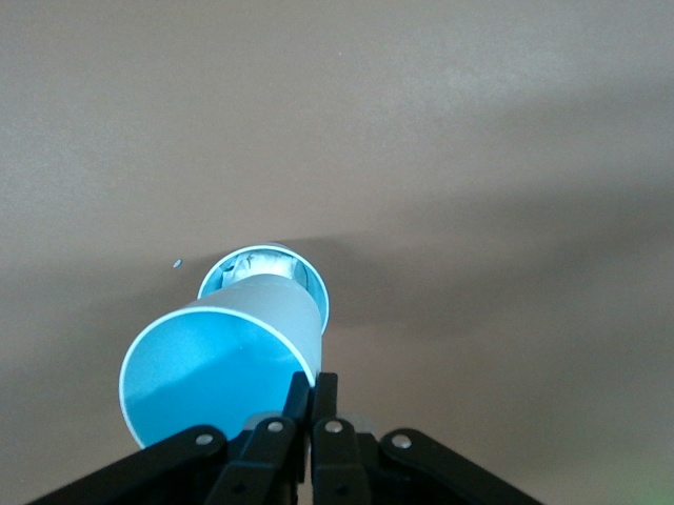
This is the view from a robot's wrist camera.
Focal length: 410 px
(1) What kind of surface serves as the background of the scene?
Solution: A plain, smooth greyish-brown surface
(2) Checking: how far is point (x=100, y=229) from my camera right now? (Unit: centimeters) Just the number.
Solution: 29.4
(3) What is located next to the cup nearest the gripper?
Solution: Another blue cup
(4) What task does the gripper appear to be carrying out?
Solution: The gripper appears to be handling one blue cup close to another.
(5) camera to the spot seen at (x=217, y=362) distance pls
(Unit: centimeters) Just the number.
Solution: 19.3
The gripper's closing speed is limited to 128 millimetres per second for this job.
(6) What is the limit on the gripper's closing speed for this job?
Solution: The closing speed is limited to 128 millimetres per second.
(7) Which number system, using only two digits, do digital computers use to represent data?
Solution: The binary system
